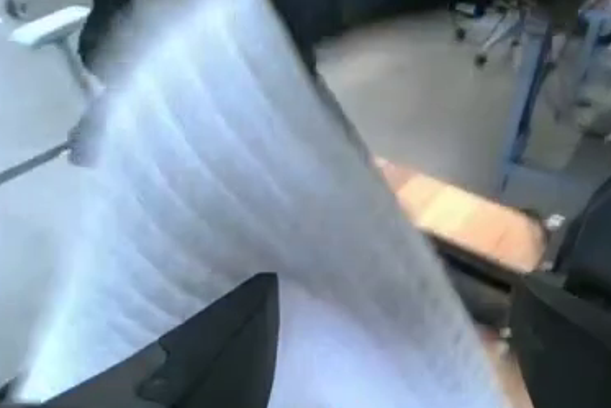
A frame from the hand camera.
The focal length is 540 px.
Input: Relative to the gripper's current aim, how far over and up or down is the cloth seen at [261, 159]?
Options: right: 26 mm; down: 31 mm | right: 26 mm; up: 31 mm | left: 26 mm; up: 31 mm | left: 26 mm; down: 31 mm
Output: left: 26 mm; up: 31 mm
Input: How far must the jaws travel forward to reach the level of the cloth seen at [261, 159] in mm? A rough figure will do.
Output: 7 mm
